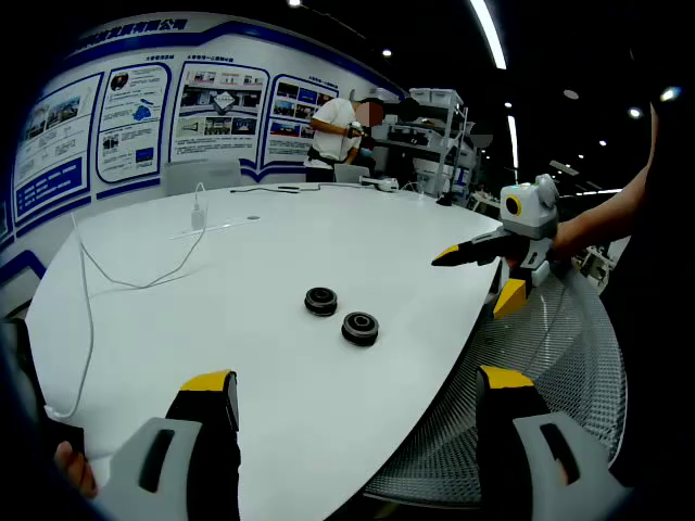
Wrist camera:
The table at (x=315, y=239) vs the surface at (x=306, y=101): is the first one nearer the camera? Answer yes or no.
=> yes
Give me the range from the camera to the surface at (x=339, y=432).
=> 16.0 centimetres
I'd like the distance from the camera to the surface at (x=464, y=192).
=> 338.1 centimetres
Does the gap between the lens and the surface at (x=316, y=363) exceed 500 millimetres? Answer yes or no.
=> no
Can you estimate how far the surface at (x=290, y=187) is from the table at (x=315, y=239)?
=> 68.3 centimetres
